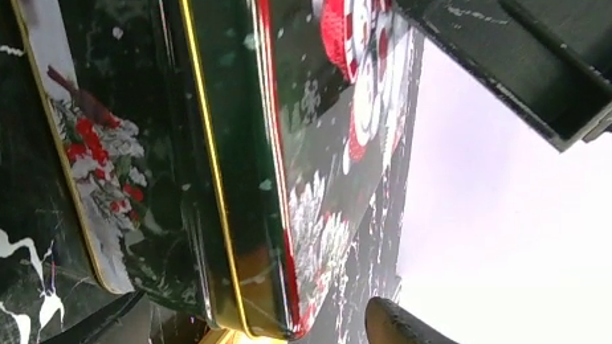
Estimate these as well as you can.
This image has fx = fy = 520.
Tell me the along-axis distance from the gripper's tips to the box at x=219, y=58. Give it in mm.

12 mm.

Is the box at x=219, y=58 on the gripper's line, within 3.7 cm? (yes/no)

No.

